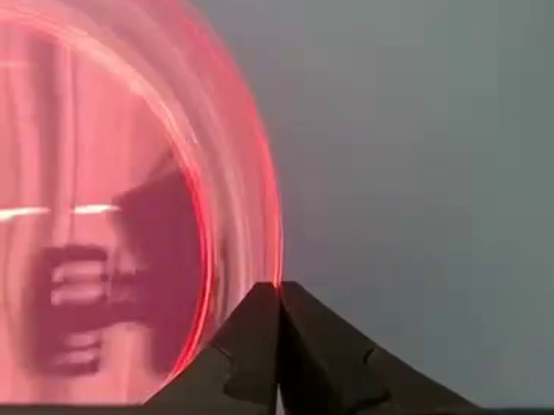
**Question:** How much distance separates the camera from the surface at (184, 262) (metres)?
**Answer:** 0.117m

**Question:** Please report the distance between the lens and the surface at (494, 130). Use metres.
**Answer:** 0.102m

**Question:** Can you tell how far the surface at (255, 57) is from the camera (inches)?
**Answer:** 4.4in

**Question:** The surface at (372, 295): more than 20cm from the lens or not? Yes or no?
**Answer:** no

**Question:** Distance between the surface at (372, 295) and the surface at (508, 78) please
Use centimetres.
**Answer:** 5.1cm

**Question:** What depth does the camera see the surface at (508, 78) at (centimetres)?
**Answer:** 10.3cm

